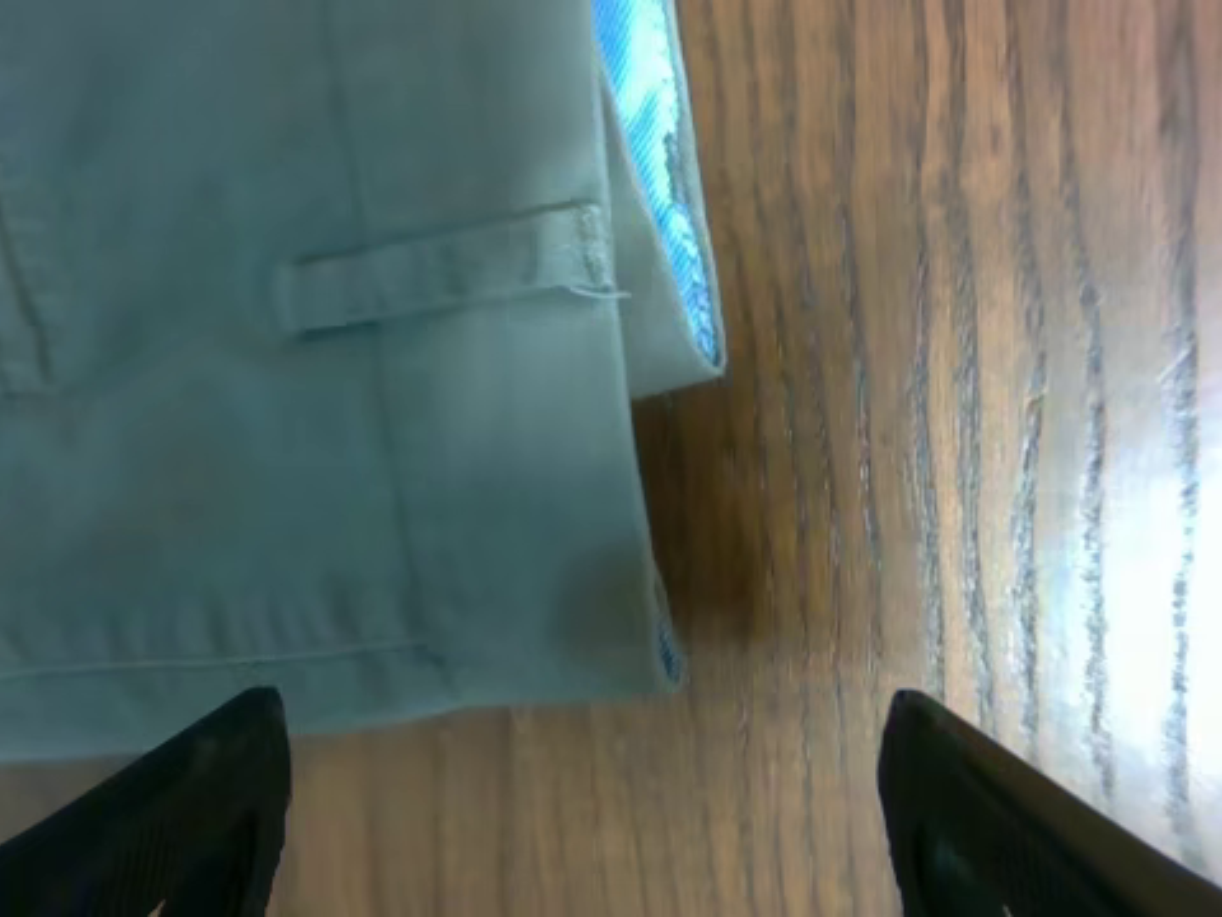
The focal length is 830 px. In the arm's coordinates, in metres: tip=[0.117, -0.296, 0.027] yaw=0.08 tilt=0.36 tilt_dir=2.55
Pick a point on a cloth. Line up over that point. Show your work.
Cloth: at (238, 309)
Where the gripper would land: (627, 673)
Error right in the image ≈ -0.060 m
Error up in the image ≈ 0.050 m
Image right, in the arm's axes = (cos(yaw), sin(yaw)) = (cos(0.08), sin(0.08)) = (0.997, 0.080)
Image up, in the arm's axes = (-sin(yaw), cos(yaw)) = (-0.080, 0.997)
Move = error right × image right + error up × image up = -0.060 × (0.997, 0.080) + 0.050 × (-0.080, 0.997) = (-0.064, 0.045) m
New position = tip + move = (0.117, -0.296) + (-0.064, 0.045) = (0.053, -0.251) m
Length of the move = √((-0.064)² + 0.045²) = 0.078 m
Already lined up (within 0.02 m)? 0.078 ≥ 0.02, so no
